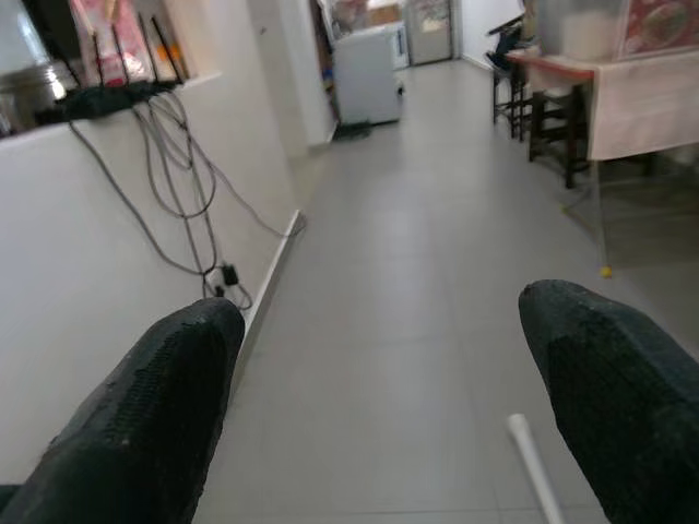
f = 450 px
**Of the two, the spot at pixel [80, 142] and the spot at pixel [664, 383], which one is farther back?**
spot at pixel [80, 142]

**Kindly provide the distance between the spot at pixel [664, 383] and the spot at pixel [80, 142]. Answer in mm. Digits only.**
938

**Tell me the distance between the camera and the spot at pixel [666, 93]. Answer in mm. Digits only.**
1019

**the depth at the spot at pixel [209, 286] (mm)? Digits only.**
1194

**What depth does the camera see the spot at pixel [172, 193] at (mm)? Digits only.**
1065

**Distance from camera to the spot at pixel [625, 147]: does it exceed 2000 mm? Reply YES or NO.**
NO

